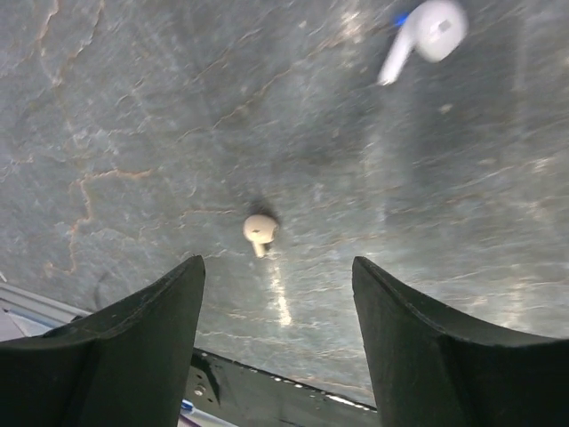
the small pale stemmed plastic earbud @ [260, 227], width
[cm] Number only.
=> 1.7
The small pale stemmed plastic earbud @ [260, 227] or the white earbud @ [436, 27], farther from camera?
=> small pale stemmed plastic earbud
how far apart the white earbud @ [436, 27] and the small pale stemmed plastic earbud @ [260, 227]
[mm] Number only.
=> 120
